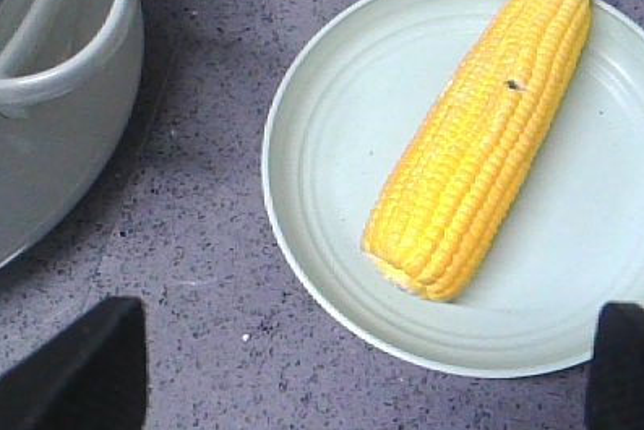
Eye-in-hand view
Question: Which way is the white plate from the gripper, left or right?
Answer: right

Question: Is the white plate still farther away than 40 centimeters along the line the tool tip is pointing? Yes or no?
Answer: No

